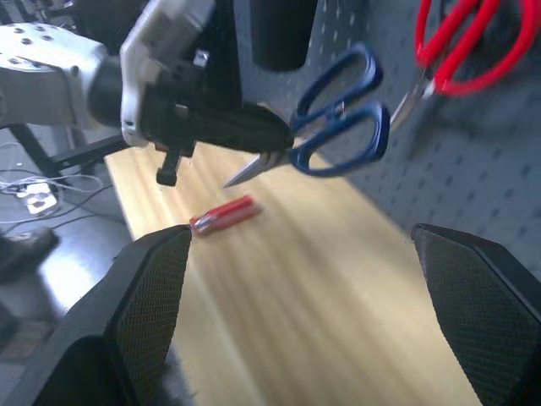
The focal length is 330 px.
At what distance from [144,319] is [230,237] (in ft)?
1.113

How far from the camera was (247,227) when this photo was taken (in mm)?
417

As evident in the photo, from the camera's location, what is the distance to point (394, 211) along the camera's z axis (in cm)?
43.8

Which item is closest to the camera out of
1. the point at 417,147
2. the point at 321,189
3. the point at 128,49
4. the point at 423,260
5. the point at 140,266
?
the point at 140,266

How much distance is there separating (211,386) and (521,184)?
1.055 ft

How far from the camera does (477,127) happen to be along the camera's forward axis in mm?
287

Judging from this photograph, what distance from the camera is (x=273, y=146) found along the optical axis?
245 millimetres

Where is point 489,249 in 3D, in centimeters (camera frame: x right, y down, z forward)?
(5.0, 1.1, 7.4)

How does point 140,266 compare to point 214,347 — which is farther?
point 214,347

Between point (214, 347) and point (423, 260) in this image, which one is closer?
point (423, 260)

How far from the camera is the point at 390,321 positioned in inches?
12.93

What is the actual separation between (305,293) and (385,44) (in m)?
0.272

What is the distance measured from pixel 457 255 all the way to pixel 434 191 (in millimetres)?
320

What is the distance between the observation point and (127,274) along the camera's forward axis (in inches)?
2.74

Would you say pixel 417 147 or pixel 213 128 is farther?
pixel 417 147

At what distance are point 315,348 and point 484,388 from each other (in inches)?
10.39

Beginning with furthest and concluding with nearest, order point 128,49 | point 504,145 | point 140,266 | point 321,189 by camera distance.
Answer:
point 321,189, point 504,145, point 128,49, point 140,266

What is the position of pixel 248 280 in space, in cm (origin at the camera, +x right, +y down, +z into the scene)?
(-1.9, 8.7, 36.7)

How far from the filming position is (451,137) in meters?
0.313

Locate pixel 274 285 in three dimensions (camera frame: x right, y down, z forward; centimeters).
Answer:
(0.9, 9.1, 36.2)

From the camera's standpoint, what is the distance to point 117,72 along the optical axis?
221 mm

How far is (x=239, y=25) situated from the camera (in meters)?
0.632
